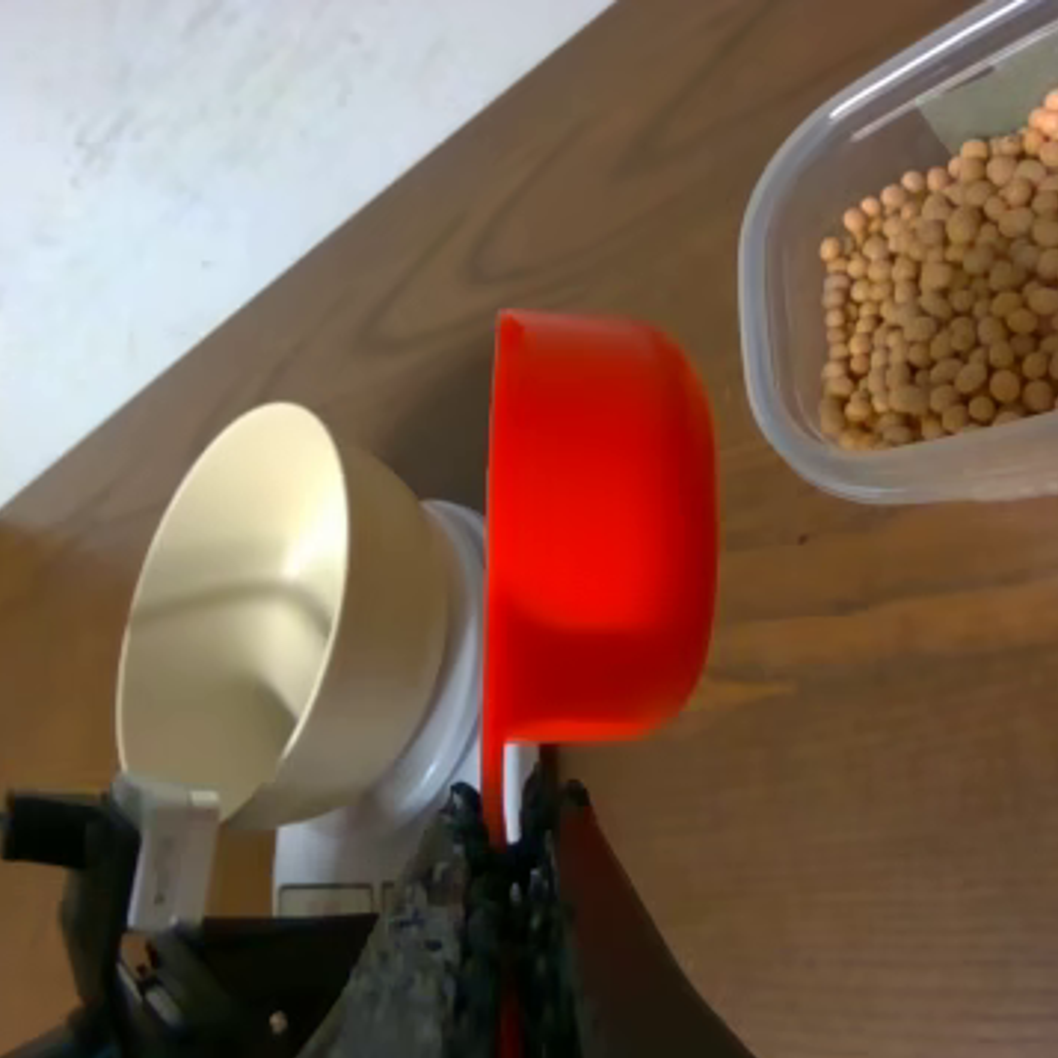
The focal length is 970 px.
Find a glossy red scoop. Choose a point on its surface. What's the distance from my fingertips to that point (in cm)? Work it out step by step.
Where the fingertips would meet: pixel (478, 881), depth ≈ 9.5 cm
Glossy red scoop: pixel (603, 505), depth ≈ 9.0 cm
Ahead = object depth - fingertip depth = 9.0 - 9.5 = -0.5 cm
Right of the fingertips ≈ 1.2 cm
Down from the fingertips ≈ -3.7 cm
Straight-line distance = √(ahead² + right² + down²) = √((-0.5)² + 1.2² + (-3.7)²) = 3.9 cm
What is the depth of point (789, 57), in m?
0.369
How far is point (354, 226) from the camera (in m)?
0.604
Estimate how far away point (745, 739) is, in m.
0.301
